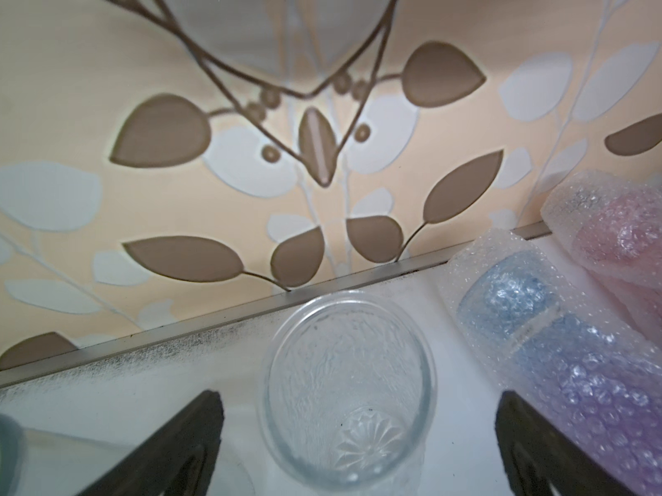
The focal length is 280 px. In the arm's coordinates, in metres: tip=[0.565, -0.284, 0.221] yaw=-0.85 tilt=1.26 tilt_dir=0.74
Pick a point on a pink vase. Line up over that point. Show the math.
Pink vase: at (652, 240)
Going straight down, the gripper lands at: (370, 489)
Offset right in the picture ≈ 0.279 m
Offset up in the picture ≈ 0.162 m
Picture right, in the arm's axes = (cos(yaw), sin(yaw)) = (cos(-0.85), sin(-0.85)) = (0.660, -0.751)
Picture up, in the arm's axes = (-sin(yaw), cos(yaw)) = (0.751, 0.660)
Move = offset right · picture right + offset up · picture up = 0.279 · (0.660, -0.751) + 0.162 · (0.751, 0.660) = (0.306, -0.103) m
Target = tip + move = (0.565, -0.284) + (0.306, -0.103) = (0.871, -0.387) m
Distance to move = √(0.306² + (-0.103)²) = 0.323 m
Already lined up (within 0.02 m)? 0.323 ≥ 0.02, so no
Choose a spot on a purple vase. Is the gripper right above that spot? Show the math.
Purple vase: at (586, 366)
Going straight down, the gripper lands at: (370, 489)
Offset right in the picture ≈ 0.155 m
Offset up in the picture ≈ 0.050 m
Picture right, in the arm's axes = (cos(yaw), sin(yaw)) = (cos(-0.85), sin(-0.85)) = (0.660, -0.751)
Picture up, in the arm's axes = (-sin(yaw), cos(yaw)) = (0.751, 0.660)
Move = offset right · picture right + offset up · picture up = 0.155 · (0.660, -0.751) + 0.050 · (0.751, 0.660) = (0.140, -0.083) m
Target = tip + move = (0.565, -0.284) + (0.140, -0.083) = (0.705, -0.367) m
Distance to move = √(0.140² + (-0.083)²) = 0.163 m
Lined up (within 0.02 m)? 0.163 ≥ 0.02, so no
